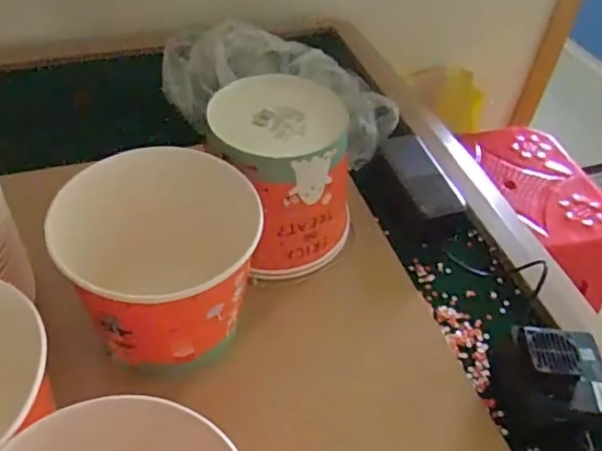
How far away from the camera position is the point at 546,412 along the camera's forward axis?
0.486 metres

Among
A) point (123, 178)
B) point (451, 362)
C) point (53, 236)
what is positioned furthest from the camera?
point (451, 362)

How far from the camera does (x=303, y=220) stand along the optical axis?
0.538 meters

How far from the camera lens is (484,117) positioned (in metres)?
1.366

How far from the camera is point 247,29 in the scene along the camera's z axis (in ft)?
2.532

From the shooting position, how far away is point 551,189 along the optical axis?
957 mm

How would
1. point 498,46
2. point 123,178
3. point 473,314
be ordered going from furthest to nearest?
point 498,46 > point 473,314 > point 123,178

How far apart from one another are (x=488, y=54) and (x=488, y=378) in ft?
3.173

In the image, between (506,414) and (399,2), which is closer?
(506,414)

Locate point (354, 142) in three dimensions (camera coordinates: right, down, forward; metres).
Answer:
(0.061, -0.095, 0.668)

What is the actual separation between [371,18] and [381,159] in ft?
2.693

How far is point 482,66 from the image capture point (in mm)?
1322

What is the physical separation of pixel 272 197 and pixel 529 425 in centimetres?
28.6

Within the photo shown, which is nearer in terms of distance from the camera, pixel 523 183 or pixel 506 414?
pixel 506 414

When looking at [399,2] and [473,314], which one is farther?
[399,2]

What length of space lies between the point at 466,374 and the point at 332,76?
0.453m

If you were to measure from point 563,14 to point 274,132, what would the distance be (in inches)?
38.06

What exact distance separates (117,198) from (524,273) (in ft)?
1.333

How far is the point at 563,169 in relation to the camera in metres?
0.984

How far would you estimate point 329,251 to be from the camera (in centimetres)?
59.3

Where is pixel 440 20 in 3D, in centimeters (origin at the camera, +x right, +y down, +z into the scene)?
(31.3, -46.0, 132.3)

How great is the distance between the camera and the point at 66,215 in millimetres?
426

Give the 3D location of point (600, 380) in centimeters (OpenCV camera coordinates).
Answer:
(24.2, 12.6, 48.6)
